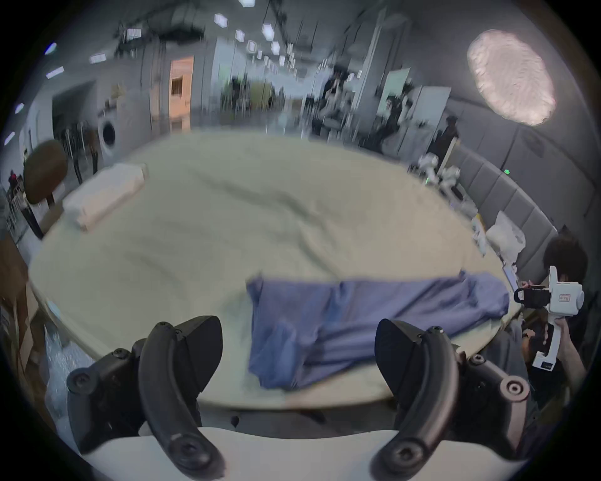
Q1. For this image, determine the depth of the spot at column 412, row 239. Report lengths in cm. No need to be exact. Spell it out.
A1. forty-one centimetres

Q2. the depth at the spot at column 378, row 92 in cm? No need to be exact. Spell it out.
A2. three hundred eighty-six centimetres

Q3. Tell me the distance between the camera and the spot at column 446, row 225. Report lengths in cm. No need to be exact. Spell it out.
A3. fifty-four centimetres

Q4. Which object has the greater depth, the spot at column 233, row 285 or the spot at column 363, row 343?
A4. the spot at column 233, row 285

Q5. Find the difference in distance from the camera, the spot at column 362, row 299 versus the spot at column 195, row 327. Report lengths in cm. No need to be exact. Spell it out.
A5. sixteen centimetres

